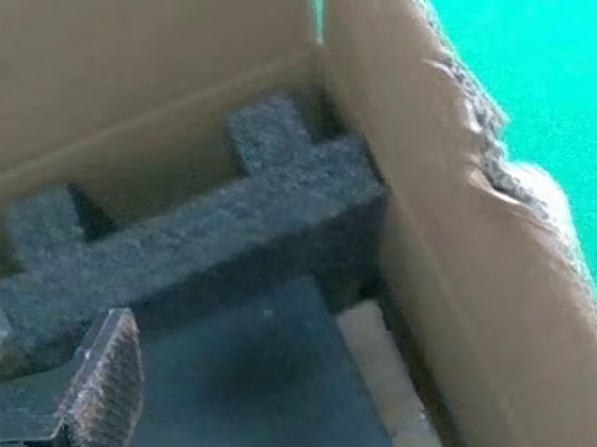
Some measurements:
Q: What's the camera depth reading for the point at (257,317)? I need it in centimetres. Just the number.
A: 43.7
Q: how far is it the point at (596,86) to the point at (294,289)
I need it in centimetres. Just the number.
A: 24.6
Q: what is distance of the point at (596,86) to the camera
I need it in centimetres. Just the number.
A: 51.1
